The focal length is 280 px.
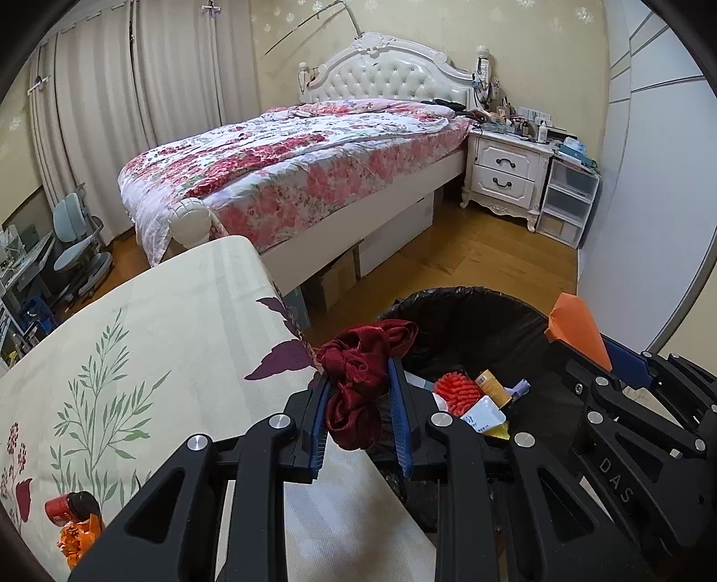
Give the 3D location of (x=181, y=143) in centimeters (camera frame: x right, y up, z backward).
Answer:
(-129.1, 114.1, -142.5)

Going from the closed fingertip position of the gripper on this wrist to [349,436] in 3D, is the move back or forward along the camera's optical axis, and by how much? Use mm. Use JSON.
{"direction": "back", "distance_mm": 39}

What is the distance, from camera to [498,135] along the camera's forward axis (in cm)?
127.4

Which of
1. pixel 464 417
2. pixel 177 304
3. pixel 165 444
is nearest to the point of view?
pixel 165 444

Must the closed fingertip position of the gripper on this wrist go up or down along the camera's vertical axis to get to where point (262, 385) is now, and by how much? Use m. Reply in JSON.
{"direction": "down", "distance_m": 0.023}

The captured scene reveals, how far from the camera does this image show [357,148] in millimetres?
800

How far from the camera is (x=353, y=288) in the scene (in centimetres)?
119.6

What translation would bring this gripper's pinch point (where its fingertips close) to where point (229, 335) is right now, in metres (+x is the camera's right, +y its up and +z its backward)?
(-0.106, 0.007, -0.075)

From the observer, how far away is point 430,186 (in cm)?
130.5

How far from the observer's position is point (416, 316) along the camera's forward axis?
12.96 inches

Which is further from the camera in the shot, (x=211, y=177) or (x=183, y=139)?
(x=183, y=139)

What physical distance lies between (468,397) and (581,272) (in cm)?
135.8

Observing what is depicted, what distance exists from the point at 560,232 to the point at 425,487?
1.821 m

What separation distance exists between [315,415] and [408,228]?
1365 millimetres

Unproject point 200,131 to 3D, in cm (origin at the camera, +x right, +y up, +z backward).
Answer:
(-165.8, 175.7, -208.4)

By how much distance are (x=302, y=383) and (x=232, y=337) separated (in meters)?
0.075

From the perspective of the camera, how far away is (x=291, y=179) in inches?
25.46

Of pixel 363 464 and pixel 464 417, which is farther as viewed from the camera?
pixel 464 417

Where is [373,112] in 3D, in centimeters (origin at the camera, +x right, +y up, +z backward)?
(8.4, 116.9, -141.0)

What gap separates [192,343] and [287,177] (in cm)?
56.1

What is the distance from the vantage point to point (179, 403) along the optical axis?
6.21 inches

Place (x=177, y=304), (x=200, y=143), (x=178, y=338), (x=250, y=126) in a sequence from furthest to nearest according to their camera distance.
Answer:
(x=250, y=126) → (x=200, y=143) → (x=177, y=304) → (x=178, y=338)

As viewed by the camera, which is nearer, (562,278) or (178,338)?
(178,338)

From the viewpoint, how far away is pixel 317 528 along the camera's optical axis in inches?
4.23

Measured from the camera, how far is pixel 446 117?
1.234 m

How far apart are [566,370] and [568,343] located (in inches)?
1.05

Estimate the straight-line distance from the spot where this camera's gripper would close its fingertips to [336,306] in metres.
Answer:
0.994
